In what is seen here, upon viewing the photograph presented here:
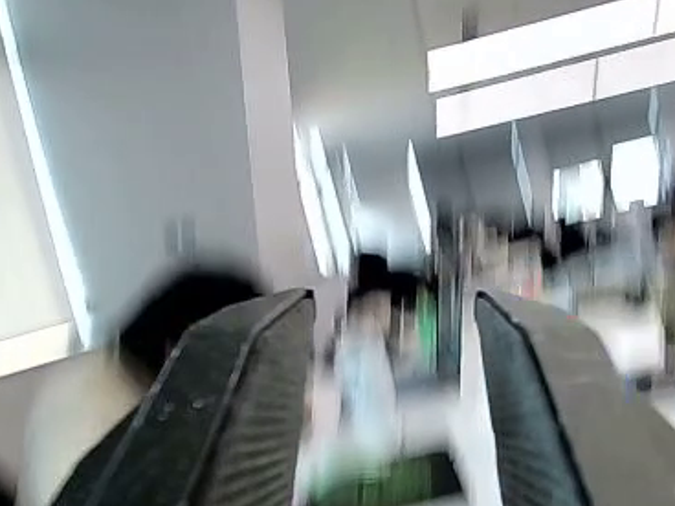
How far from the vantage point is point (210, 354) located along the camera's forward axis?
7.0 cm

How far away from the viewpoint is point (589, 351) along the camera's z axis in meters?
0.07

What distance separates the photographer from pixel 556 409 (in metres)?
0.06

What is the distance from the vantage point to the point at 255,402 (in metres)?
0.07

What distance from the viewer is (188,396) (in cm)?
6.5

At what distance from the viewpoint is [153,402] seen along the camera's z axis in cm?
6.5
